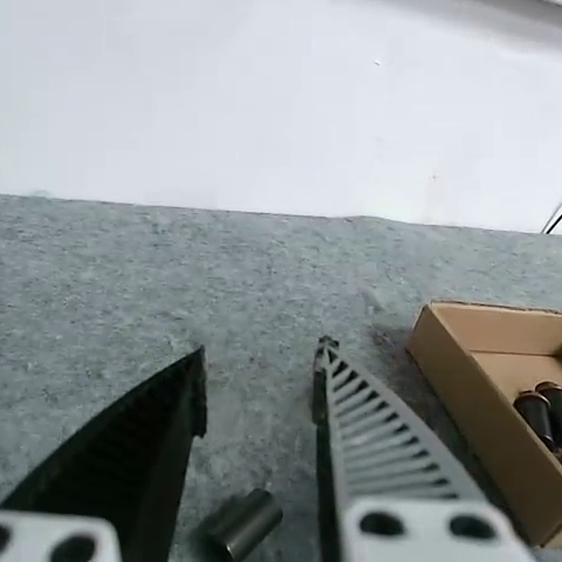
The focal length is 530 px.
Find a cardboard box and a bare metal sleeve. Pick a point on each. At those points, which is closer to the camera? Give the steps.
Cardboard box: at (470, 369), depth ≈ 30.7 cm
Bare metal sleeve: at (239, 525), depth ≈ 21.7 cm
Depths: 21.7 < 30.7
Answer: bare metal sleeve
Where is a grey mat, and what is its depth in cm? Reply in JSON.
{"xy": [38, 306], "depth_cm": 32.1}
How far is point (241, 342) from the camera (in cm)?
33.4
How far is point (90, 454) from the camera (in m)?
0.10
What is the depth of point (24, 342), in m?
0.29
